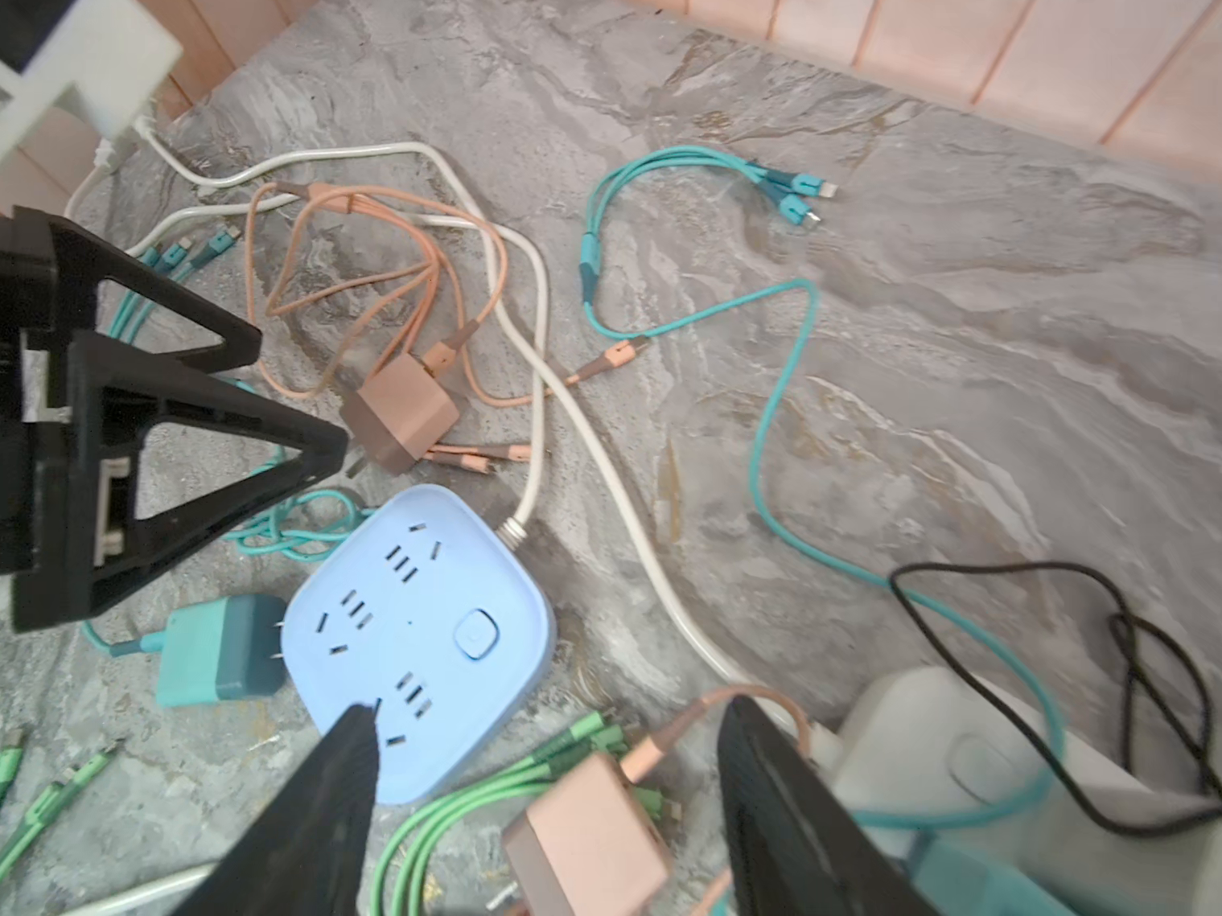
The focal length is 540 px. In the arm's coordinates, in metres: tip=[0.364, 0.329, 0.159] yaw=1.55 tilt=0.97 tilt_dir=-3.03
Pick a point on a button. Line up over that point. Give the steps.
Button: pixel (475, 632)
Going straight down, the gripper lands at: (596, 728)
Gap right in the picture ≈ -0.045 m
Gap up in the picture ≈ 0.032 m
Picture right, in the arm's axes = (cos(yaw), sin(yaw)) = (cos(1.55), sin(1.55)) = (0.021, 1.000)
Picture up, in the arm's axes = (-sin(yaw), cos(yaw)) = (-1.000, 0.021)
Move = gap right * picture right + gap up * picture up = -0.045 * (0.021, 1.000) + 0.032 * (-1.000, 0.021) = (-0.033, -0.044) m
Goal = tip + move = (0.364, 0.329) + (-0.033, -0.044) = (0.331, 0.285) m
Length of the move = sqrt((-0.033)^2 + (-0.044)^2) = 0.055 m
Lined up before the move (within 0.02 m)? 0.055 >= 0.02, so no
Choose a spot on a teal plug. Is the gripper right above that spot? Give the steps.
Teal plug: pixel (217, 646)
Going straight down, the gripper lands at: (596, 728)
Gap right in the picture ≈ -0.163 m
Gap up in the picture ≈ 0.032 m
Picture right, in the arm's axes = (cos(yaw), sin(yaw)) = (cos(1.55), sin(1.55)) = (0.021, 1.000)
Picture up, in the arm's axes = (-sin(yaw), cos(yaw)) = (-1.000, 0.021)
Move = gap right * picture right + gap up * picture up = -0.163 * (0.021, 1.000) + 0.032 * (-1.000, 0.021) = (-0.035, -0.162) m
Goal = tip + move = (0.364, 0.329) + (-0.035, -0.162) = (0.329, 0.167) m
Length of the move = sqrt((-0.035)^2 + (-0.162)^2) = 0.166 m
Lined up (within 0.02 m)? 0.166 >= 0.02, so no
